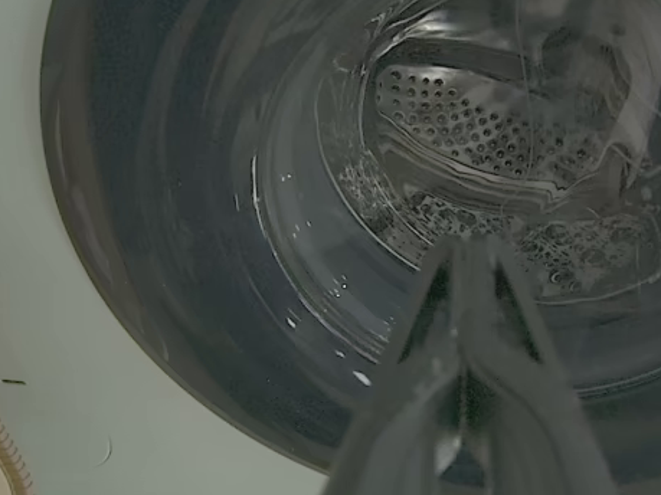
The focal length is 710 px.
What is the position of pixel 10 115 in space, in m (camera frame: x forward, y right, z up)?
(0.405, -0.166, 0.070)

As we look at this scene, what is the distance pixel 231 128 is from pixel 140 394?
0.826 ft

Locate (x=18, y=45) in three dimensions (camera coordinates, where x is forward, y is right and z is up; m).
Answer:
(0.374, -0.151, 0.100)

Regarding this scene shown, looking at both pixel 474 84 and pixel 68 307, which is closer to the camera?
pixel 474 84

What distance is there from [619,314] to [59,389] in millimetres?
407

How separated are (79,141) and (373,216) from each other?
0.163 meters

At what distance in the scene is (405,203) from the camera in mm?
424

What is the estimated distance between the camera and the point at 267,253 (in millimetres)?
425

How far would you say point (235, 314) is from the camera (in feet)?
1.458

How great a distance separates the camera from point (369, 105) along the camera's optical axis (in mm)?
383

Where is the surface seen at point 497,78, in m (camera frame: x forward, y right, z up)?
(0.361, 0.088, 0.089)

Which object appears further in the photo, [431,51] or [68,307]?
[68,307]

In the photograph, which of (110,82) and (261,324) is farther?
(261,324)

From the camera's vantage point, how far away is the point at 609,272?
413 millimetres

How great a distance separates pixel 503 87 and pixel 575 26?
52 mm

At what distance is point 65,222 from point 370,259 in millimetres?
172

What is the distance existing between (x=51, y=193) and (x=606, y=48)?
31.6 centimetres

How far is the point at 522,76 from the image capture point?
1.166 feet

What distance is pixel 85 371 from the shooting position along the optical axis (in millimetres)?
539

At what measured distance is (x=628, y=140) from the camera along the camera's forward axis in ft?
1.175

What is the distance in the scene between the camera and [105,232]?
41.2 centimetres
